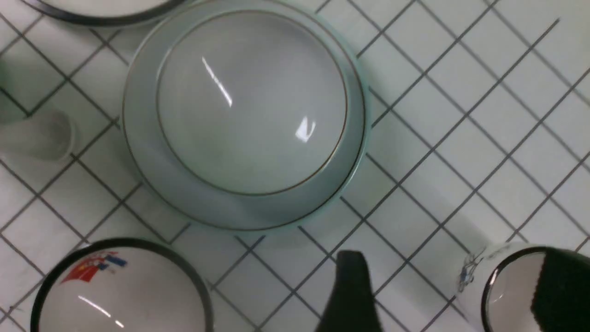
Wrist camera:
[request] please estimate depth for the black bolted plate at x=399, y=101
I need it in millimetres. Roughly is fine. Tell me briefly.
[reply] I don't see the black bolted plate anywhere in the frame.
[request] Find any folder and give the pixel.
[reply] I can't see the folder here.
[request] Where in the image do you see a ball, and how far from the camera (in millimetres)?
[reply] I don't see a ball.
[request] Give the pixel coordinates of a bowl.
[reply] x=251, y=101
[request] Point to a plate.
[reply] x=193, y=203
